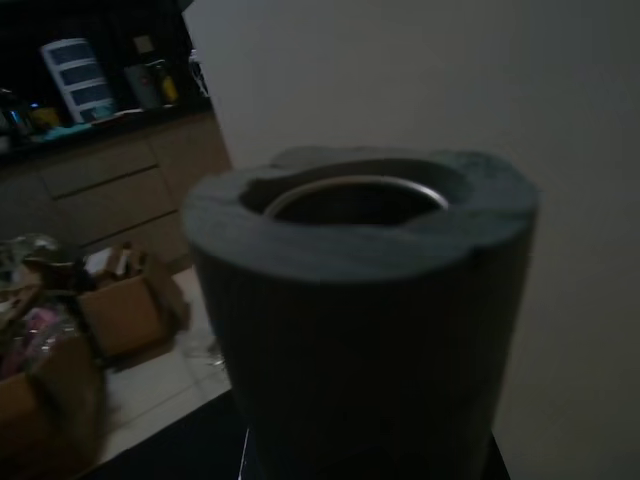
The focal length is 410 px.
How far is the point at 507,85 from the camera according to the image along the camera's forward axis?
365 millimetres

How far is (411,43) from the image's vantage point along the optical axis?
0.44 m

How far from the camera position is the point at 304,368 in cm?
7.0

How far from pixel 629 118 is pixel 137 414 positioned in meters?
1.30

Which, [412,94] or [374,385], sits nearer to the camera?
[374,385]

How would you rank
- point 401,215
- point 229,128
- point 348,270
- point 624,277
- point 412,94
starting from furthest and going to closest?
point 229,128 > point 412,94 > point 624,277 > point 401,215 > point 348,270

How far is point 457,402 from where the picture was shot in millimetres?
84

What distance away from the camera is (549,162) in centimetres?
36.1

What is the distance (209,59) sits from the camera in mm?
959

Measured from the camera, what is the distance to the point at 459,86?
1.340 ft

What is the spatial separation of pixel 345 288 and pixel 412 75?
0.45m

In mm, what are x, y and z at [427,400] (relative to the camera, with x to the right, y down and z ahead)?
(21, 33, 79)

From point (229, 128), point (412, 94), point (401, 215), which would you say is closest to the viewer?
point (401, 215)

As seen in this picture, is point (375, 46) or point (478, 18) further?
point (375, 46)

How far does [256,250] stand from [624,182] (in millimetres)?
353

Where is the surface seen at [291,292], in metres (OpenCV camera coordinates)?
(-0.005, 0.010, 0.069)

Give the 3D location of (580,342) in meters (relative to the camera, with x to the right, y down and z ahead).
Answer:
(0.267, 0.111, 0.408)

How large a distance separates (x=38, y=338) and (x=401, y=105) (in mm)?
1067

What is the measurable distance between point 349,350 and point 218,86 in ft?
3.34

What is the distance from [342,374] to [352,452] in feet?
0.06

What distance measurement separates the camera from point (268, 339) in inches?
2.98

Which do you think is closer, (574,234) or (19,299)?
(574,234)

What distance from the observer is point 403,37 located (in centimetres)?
44.4
